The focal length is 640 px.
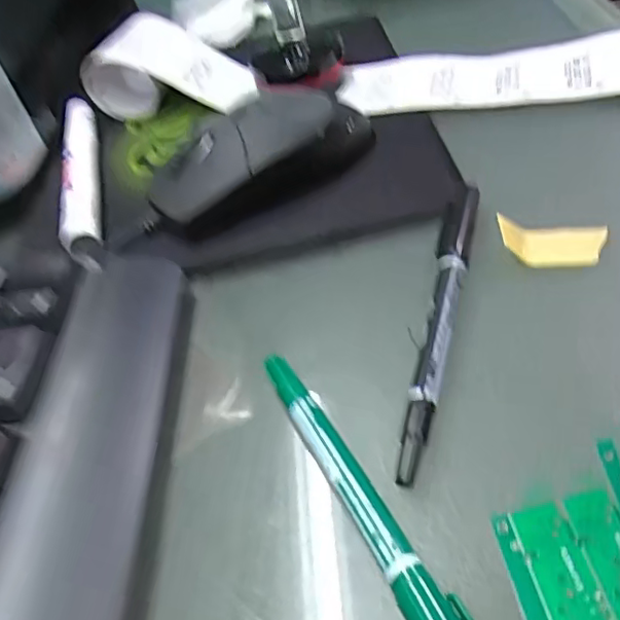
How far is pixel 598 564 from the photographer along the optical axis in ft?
0.448

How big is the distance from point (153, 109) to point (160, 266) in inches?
6.64

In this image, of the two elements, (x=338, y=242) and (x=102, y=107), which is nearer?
(x=338, y=242)

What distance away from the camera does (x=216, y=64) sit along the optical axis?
0.404 metres

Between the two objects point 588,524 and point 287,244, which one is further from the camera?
point 287,244

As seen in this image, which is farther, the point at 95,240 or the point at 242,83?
the point at 242,83

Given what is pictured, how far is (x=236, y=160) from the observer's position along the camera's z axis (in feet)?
0.936

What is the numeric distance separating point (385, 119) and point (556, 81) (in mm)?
95

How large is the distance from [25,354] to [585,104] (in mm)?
276

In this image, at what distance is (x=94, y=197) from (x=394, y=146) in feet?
0.489

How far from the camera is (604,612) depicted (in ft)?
0.425

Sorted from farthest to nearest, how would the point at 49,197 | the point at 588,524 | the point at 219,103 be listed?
the point at 219,103
the point at 49,197
the point at 588,524

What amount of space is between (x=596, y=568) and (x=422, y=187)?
0.620 feet

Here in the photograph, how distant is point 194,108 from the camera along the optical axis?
377 mm

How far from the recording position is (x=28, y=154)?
1.128 feet

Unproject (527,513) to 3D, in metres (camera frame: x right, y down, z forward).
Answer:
(0.053, 0.049, 0.149)

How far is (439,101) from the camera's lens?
0.339 m

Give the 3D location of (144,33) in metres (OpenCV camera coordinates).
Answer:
(-0.096, -0.165, 0.391)

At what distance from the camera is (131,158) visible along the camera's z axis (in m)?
0.366

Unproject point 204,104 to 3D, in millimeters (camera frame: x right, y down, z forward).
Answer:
(-59, -119, 376)

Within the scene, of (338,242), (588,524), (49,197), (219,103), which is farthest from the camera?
(219,103)

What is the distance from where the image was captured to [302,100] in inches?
12.00

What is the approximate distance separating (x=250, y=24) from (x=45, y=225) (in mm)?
227
